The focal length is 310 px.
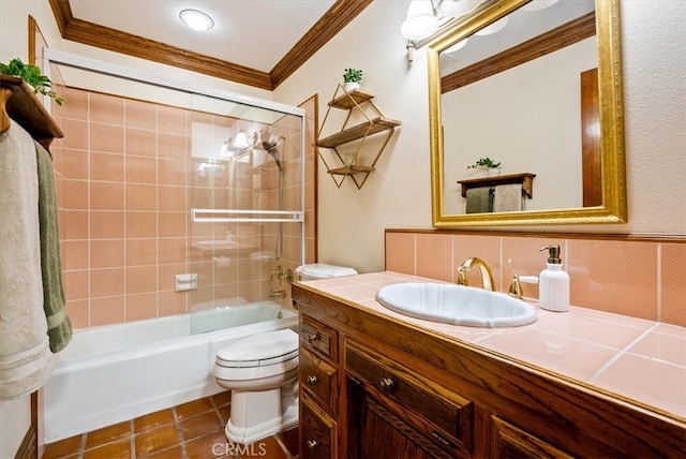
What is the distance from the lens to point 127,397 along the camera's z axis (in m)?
1.73

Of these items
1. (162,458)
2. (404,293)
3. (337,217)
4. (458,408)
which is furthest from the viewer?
(337,217)

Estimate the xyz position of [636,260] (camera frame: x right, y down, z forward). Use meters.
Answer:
(0.77, 0.08, 0.82)

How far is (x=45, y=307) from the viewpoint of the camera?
0.89 meters

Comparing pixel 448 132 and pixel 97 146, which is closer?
pixel 448 132

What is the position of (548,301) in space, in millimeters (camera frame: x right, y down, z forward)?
(589, 208, 887)

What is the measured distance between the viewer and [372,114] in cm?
172

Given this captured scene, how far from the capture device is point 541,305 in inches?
35.7

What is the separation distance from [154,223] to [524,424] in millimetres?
2624

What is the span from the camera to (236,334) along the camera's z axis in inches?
81.3

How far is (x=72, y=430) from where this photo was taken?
1594 mm

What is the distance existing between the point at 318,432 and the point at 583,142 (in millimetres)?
1305

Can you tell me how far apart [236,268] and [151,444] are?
43.4 inches

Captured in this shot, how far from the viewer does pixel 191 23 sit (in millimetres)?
2098

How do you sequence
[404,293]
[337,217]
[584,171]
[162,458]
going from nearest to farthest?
[584,171] < [404,293] < [162,458] < [337,217]

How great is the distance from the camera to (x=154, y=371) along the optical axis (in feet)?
5.91

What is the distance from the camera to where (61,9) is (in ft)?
6.26

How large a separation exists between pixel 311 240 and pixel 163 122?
1507 millimetres

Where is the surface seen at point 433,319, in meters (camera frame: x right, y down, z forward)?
(0.23, 0.23, 0.79)

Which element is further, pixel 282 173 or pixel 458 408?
pixel 282 173

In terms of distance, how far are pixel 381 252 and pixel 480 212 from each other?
0.61 m

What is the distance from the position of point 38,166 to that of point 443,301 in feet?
4.51

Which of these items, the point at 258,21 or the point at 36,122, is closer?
the point at 36,122
